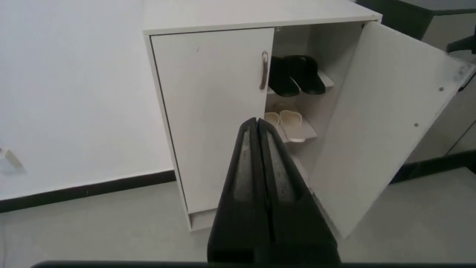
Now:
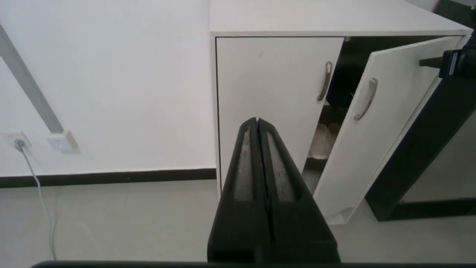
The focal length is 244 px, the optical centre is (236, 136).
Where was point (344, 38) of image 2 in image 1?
[275, 28]
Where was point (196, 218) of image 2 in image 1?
[164, 222]
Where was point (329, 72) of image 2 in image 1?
[266, 61]
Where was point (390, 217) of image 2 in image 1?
hidden
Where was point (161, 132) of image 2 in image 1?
[115, 140]
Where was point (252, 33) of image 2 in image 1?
[185, 30]
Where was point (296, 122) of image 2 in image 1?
[244, 113]
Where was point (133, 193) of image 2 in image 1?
[94, 207]
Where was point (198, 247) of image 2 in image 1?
[168, 250]
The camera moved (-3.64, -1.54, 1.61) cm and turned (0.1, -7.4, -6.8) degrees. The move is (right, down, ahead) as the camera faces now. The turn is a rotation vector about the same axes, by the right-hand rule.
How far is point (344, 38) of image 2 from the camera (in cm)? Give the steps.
Same point in image 1: (275, 28)
Lens distortion: small
Corrected for the turn = (275, 28) rotated by (-0.1, 7.4, 6.8) degrees = (321, 32)
Parallax in x = 321 - 344 = -23 px
Pixels from centre = 321 - 236 = 85 px
Depth = (focal length × move right - pixels from centre × move ahead) / parallax = (244 × (-3.64) - 85 × 1.61) / (-23) = (-888.16 - 136.85) / (-23) = -1025.01 / (-23) = 44.6 cm
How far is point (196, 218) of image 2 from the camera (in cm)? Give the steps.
Same point in image 1: (164, 222)
Lens distortion: small
Corrected for the turn = (164, 222) rotated by (-0.1, 7.4, 6.8) degrees = (188, 213)
Parallax in x = 188 - 196 = -8 px, too small to triangulate
Depth ≈ 93.8 cm
